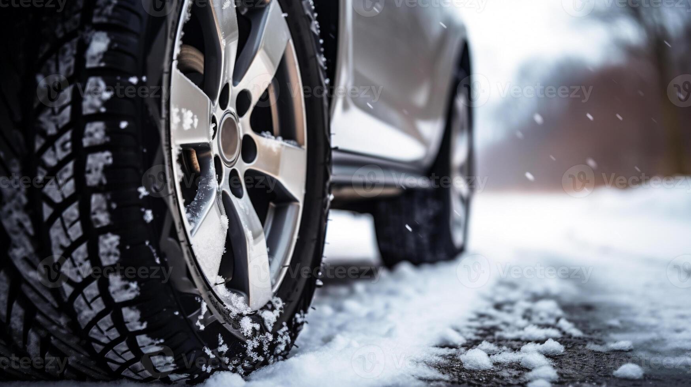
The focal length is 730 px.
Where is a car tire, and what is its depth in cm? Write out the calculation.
Location: (434, 204)
Opposite edges: (406, 260), (467, 78)
Apparent size = sqrt((467 - 406)**2 + (260 - 78)**2) = 192 px
True size ~ 50.6 cm
Depth = focal length * true size / apparent size = 730 * 50.6 / 192 = 192.4 cm
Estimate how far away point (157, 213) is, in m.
0.837
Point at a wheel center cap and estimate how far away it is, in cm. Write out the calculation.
Location: (229, 139)
Opposite edges: (228, 165), (229, 113)
Apparent size = sqrt((229 - 228)**2 + (165 - 113)**2) = 52 px
True size ~ 7.2 cm
Depth = focal length * true size / apparent size = 730 * 7.2 / 52 = 101.1 cm
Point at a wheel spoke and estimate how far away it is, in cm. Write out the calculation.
Location: (248, 250)
Opposite edges: (231, 193), (259, 307)
Apparent size = sqrt((259 - 231)**2 + (307 - 193)**2) = 117 px
True size ~ 16.0 cm
Depth = focal length * true size / apparent size = 730 * 16.0 / 117 = 99.8 cm
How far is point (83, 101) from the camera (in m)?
0.815
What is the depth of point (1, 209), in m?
0.808
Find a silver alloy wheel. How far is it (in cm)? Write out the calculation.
Location: (459, 168)
Opposite edges: (458, 247), (459, 88)
Apparent size = sqrt((459 - 458)**2 + (247 - 88)**2) = 159 px
True size ~ 45.1 cm
Depth = focal length * true size / apparent size = 730 * 45.1 / 159 = 207.1 cm
